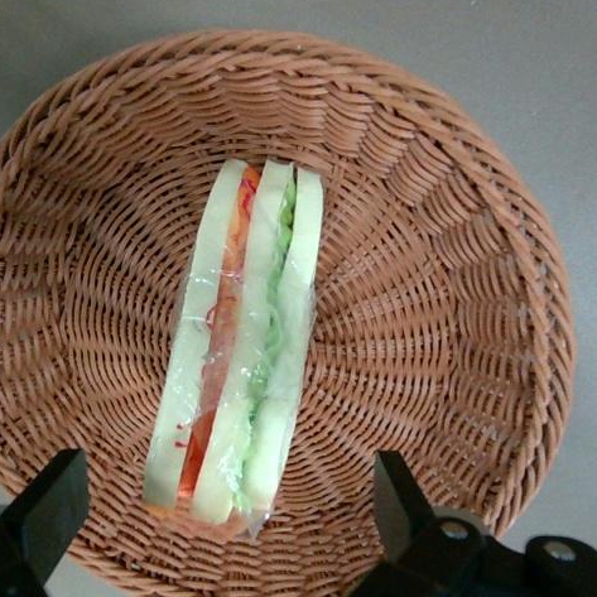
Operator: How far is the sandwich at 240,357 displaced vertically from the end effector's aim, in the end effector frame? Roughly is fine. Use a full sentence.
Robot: In the wrist view, the vertical jog that puts the tool tip in line with the sandwich at 240,357 is 0.03 metres up.
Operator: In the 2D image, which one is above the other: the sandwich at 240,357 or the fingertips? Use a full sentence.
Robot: In the 2D image, the sandwich at 240,357 is above the fingertips.
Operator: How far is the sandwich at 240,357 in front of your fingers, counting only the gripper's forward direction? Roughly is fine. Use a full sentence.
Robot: The approach depth from the fingertips to the sandwich at 240,357 is about 0.02 metres.
